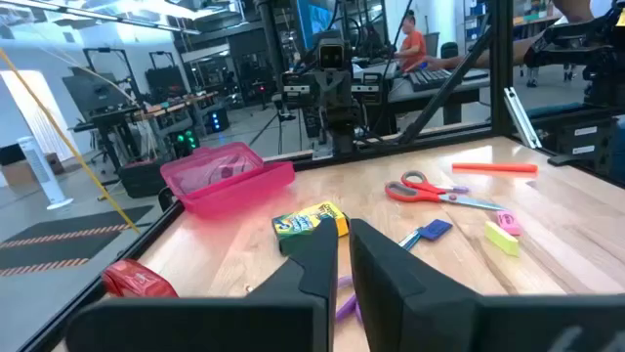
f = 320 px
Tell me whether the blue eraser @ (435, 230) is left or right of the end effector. Right
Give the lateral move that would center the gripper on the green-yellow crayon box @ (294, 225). Left by 0.040 m
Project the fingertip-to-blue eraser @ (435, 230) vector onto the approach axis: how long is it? 0.256 m
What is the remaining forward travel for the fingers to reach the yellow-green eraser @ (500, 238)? 0.208 m
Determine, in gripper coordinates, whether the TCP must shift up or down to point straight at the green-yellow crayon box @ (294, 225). Down
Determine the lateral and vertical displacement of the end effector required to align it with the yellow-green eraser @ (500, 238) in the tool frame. Right by 0.194 m; down by 0.125 m
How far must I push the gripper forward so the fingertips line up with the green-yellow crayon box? 0.299 m
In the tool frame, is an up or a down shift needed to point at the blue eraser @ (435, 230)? Down
